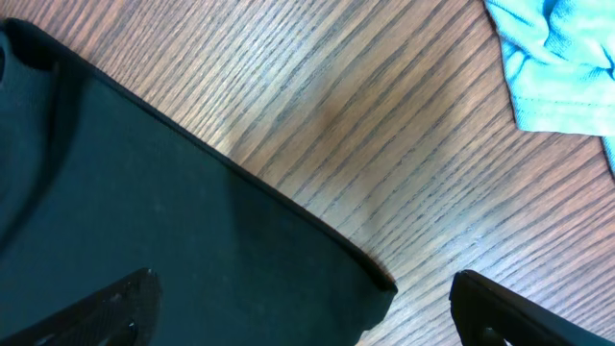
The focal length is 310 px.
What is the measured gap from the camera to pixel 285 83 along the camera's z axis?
162 millimetres

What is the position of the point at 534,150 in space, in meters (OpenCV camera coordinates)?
(0.118, -0.011, 0.159)

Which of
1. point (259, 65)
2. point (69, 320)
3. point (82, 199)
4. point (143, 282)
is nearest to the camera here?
point (69, 320)

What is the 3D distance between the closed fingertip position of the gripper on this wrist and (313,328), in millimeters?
124

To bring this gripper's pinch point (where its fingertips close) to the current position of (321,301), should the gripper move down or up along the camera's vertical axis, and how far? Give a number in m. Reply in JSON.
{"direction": "down", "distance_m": 0.046}

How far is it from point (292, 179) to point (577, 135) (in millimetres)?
147

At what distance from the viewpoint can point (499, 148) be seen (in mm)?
160

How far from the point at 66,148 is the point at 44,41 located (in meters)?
0.059

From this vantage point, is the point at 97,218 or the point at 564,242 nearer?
the point at 564,242

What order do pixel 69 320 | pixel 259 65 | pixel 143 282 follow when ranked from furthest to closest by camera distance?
1. pixel 259 65
2. pixel 143 282
3. pixel 69 320

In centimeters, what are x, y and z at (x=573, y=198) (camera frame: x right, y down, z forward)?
(14.2, 1.4, 16.3)

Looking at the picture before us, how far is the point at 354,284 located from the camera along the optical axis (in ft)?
0.618

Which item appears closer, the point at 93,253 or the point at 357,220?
the point at 357,220

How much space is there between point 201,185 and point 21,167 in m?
0.114

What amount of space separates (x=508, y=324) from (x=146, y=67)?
0.611 ft

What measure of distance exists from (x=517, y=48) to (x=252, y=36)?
0.126 m

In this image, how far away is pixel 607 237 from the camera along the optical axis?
167mm

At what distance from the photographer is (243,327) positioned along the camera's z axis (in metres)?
0.205

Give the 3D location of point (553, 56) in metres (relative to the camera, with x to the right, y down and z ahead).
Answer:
(0.109, -0.051, 0.135)

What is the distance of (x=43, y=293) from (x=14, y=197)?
2.78 inches

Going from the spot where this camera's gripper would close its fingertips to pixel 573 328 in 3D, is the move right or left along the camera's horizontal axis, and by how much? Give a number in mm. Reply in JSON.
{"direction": "right", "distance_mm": 52}

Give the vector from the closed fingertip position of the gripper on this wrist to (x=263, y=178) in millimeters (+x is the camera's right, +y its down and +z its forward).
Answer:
(-23, -31, 82)

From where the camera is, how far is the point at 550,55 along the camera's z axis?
0.136 meters

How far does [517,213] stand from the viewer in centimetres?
16.8

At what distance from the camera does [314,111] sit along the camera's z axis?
16.4 centimetres

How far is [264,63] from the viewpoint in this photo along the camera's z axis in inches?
6.31
